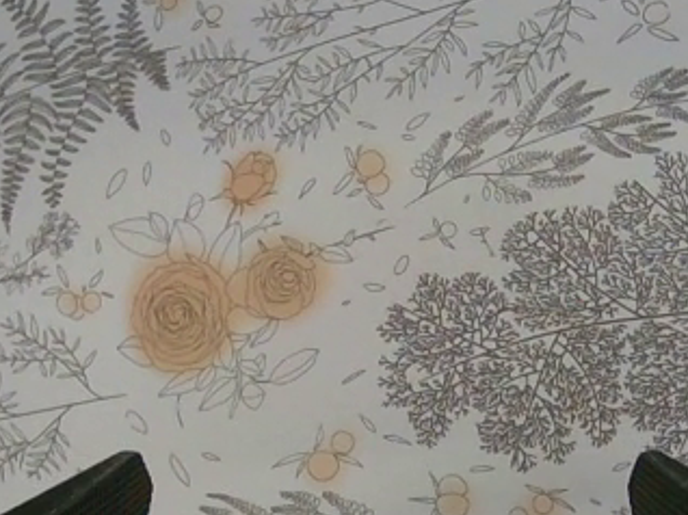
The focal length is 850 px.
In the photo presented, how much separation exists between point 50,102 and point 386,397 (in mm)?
177

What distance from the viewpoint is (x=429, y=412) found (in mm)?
284

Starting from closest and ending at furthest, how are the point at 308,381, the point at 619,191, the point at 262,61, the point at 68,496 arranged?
the point at 68,496 < the point at 619,191 < the point at 308,381 < the point at 262,61

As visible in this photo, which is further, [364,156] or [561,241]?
[364,156]

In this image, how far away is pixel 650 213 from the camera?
27.2 cm

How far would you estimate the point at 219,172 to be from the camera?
320 millimetres

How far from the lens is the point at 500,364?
0.279 meters

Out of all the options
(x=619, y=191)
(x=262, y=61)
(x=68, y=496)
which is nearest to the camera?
(x=68, y=496)

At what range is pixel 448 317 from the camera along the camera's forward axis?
28.7 centimetres

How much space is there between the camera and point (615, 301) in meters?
0.271

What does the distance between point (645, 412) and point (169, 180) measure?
0.189 m

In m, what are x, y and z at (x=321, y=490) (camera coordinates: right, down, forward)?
(-0.008, 0.081, 0.291)

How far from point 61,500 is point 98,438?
21.5 centimetres

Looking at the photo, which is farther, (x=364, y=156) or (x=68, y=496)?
(x=364, y=156)

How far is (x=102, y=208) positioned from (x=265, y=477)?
0.393ft

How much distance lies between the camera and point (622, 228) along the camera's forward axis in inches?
10.78

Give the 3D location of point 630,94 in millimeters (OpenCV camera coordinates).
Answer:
(94, -53, 279)

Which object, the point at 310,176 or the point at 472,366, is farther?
the point at 310,176

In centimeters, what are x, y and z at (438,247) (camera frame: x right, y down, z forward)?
(3.2, -0.3, 29.1)

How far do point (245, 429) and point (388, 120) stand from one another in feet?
0.395

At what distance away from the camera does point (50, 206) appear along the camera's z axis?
34.0 cm

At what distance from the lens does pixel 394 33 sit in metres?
0.307
